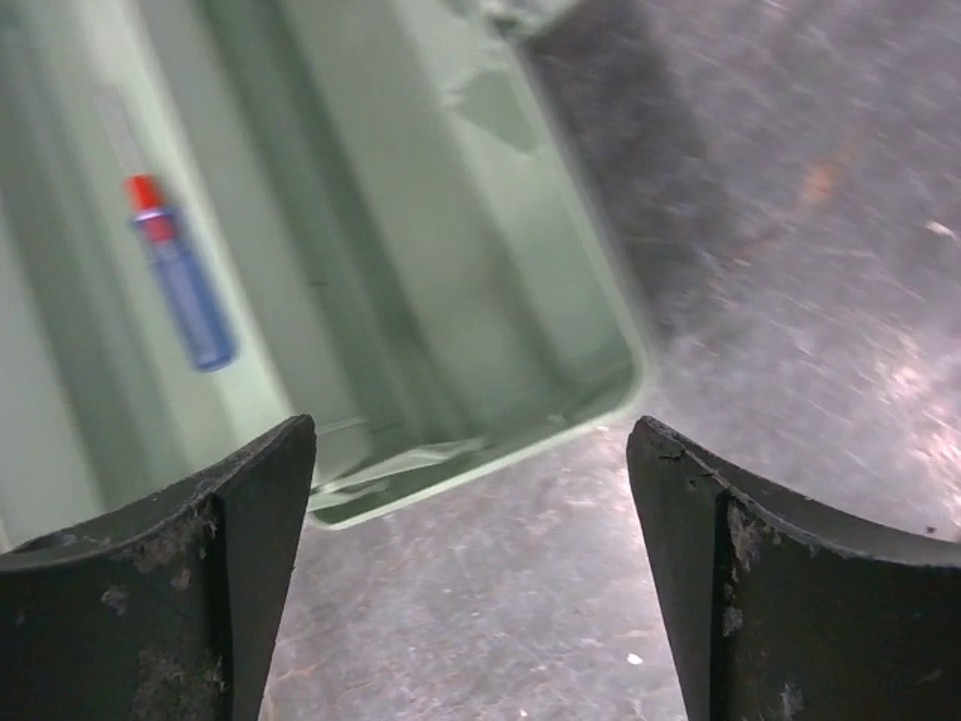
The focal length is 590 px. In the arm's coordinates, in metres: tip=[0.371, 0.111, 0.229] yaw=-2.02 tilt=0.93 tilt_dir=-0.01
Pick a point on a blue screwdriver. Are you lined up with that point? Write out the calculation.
Blue screwdriver: pixel (188, 292)
Spot straight below the gripper: (617, 383)
Error right in the picture: about -0.222 m
Error up in the picture: about 0.045 m
Picture right, in the arm's axes = (cos(yaw), sin(yaw)) = (cos(-2.02), sin(-2.02)) = (-0.434, -0.901)
Picture up, in the arm's axes = (-sin(yaw), cos(yaw)) = (0.901, -0.434)
Move = error right * picture right + error up * picture up = -0.222 * (-0.434, -0.901) + 0.045 * (0.901, -0.434) = (0.137, 0.180) m
Goal = tip + move = (0.371, 0.111) + (0.137, 0.180) = (0.508, 0.291) m
Length of the move = sqrt(0.137^2 + 0.180^2) = 0.226 m
Lined up (within 0.02 m)? 0.226 >= 0.02, so no
